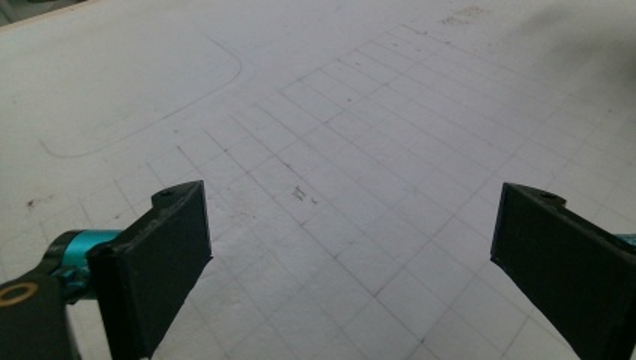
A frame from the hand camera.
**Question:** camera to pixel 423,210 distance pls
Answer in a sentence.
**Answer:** The depth at pixel 423,210 is 16.4cm.

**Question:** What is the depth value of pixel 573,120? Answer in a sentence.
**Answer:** The z-distance from the camera to pixel 573,120 is 20.7cm.

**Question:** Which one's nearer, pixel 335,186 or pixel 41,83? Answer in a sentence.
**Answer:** For pixel 335,186 versus pixel 41,83, closer to the camera is pixel 335,186.

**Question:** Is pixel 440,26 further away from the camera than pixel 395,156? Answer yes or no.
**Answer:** Yes.

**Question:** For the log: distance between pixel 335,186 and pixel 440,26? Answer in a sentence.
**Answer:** The estimated distance from pixel 440,26 to pixel 335,186 is 21.2cm.

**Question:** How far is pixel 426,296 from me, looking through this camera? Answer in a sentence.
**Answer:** Looking through the camera, pixel 426,296 is about 13.6cm away.

